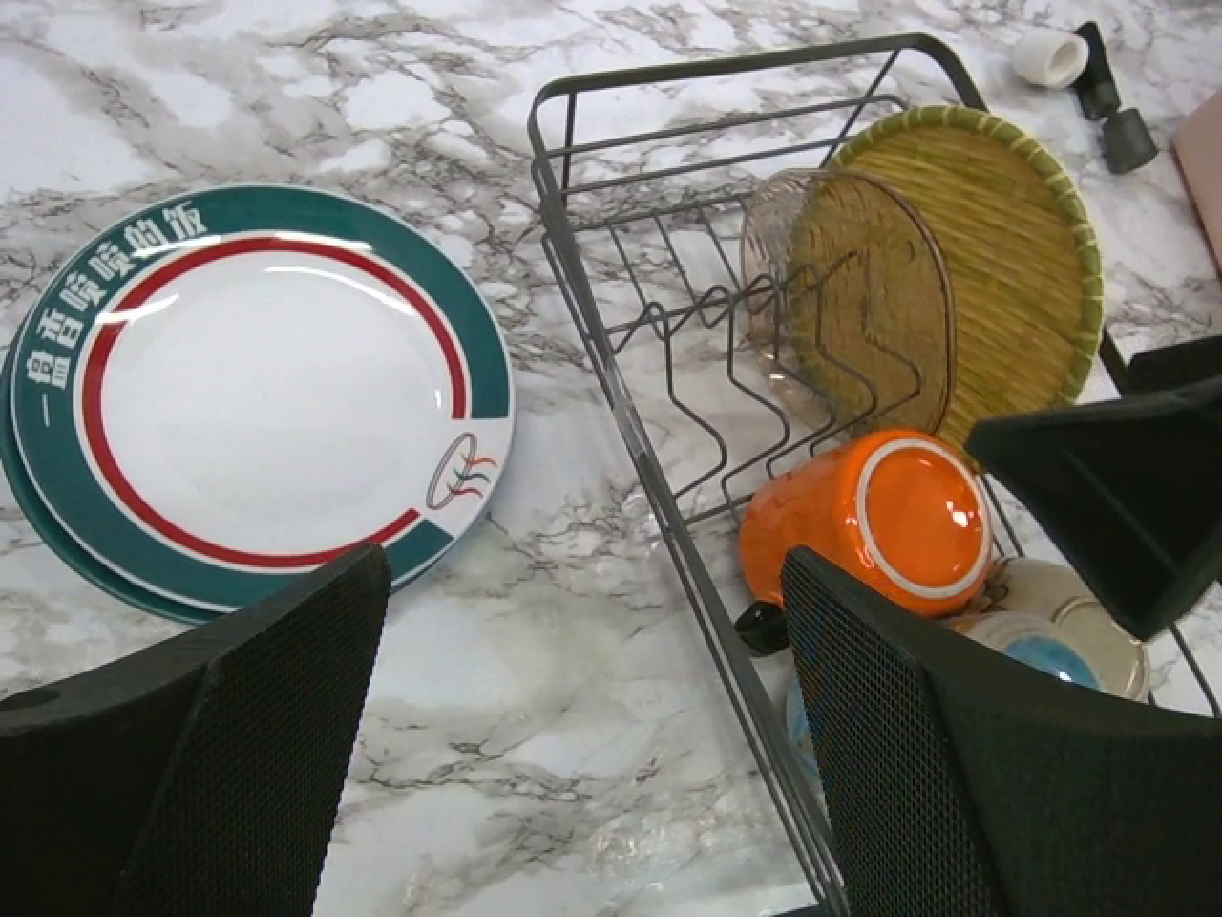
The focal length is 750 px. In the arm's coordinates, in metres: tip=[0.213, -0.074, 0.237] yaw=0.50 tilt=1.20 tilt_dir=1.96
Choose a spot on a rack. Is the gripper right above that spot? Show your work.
Rack: pixel (726, 69)
Going straight down, the gripper lands at: (477, 647)
Error right in the image ≈ 0.092 m
Error up in the image ≈ 0.261 m
Image right, in the arm's axes = (cos(yaw), sin(yaw)) = (cos(0.50), sin(0.50)) = (0.878, 0.479)
Image up, in the arm's axes = (-sin(yaw), cos(yaw)) = (-0.479, 0.878)
Move = error right · image right + error up · image up = 0.092 · (0.878, 0.479) + 0.261 · (-0.479, 0.878) = (-0.044, 0.273) m
New position = tip + move = (0.213, -0.074) + (-0.044, 0.273) = (0.169, 0.199) m
Distance to move = √((-0.044)² + 0.273²) = 0.277 m
Lined up (within 0.02 m)? 0.277 ≥ 0.02, so no
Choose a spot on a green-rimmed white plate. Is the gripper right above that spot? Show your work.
Green-rimmed white plate: pixel (249, 390)
Going straight down, the gripper lands at: (477, 647)
Error right in the image ≈ -0.111 m
Error up in the image ≈ 0.108 m
Image right, in the arm's axes = (cos(yaw), sin(yaw)) = (cos(0.50), sin(0.50)) = (0.878, 0.479)
Image up, in the arm's axes = (-sin(yaw), cos(yaw)) = (-0.479, 0.878)
Move = error right · image right + error up · image up = -0.111 · (0.878, 0.479) + 0.108 · (-0.479, 0.878) = (-0.149, 0.042) m
New position = tip + move = (0.213, -0.074) + (-0.149, 0.042) = (0.064, -0.032) m
Distance to move = √((-0.149)² + 0.042²) = 0.155 m
Lined up (within 0.02 m)? 0.155 ≥ 0.02, so no
